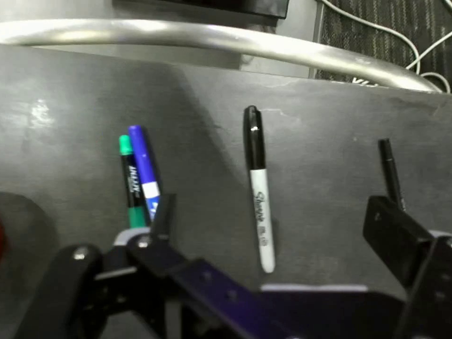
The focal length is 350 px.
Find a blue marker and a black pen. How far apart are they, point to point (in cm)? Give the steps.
Blue marker: at (136, 131), depth ≈ 27.0 cm
Black pen: at (253, 123), depth ≈ 27.1 cm
Difference in the image plane ≈ 9.2 cm
Depth difference = 27.1 - 27.0 = 0.1 cm
Total distance = √(difference in the image plane² + depth difference²) = √(9.2² + 0.1²) = 9.2 cm
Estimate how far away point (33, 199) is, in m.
0.282
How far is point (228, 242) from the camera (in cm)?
28.8
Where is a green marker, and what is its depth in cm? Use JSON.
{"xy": [127, 159], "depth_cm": 27.2}
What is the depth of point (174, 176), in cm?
28.2
